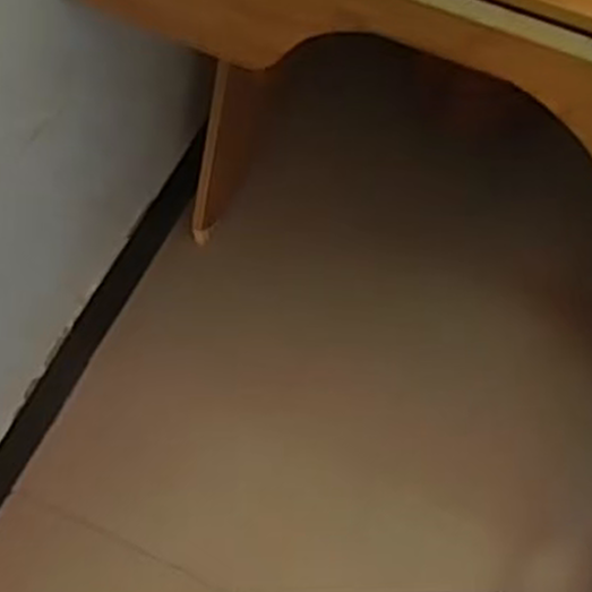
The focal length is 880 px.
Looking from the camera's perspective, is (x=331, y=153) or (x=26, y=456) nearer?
(x=26, y=456)

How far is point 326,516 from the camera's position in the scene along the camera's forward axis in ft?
4.585

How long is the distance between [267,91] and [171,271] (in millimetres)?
318

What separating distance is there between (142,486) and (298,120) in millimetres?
617

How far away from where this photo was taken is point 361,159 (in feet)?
4.646

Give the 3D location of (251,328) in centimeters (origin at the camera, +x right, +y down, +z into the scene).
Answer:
(-6.9, 5.4, 144.0)

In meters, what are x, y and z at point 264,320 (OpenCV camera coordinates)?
(-0.049, 0.041, 1.444)

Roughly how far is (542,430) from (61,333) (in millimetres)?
741

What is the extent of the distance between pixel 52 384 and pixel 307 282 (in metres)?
0.432

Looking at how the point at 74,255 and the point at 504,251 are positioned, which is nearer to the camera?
the point at 74,255

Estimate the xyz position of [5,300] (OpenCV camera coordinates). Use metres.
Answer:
(-0.341, 0.006, 1.073)

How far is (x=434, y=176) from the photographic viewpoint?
141.4 centimetres

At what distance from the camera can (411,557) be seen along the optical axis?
1.366 meters

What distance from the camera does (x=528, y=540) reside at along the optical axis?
1341 mm

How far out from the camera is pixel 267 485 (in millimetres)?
1407

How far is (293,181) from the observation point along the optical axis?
1.426m

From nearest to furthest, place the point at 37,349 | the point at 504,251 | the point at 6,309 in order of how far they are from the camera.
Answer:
the point at 6,309 → the point at 37,349 → the point at 504,251

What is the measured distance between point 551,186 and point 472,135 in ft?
0.487

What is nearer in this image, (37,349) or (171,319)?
(37,349)

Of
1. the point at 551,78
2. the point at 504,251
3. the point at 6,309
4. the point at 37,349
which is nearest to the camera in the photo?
the point at 551,78

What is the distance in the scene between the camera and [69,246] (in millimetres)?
1162

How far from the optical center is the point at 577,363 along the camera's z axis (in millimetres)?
1369

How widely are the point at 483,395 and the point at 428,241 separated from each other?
0.266 metres
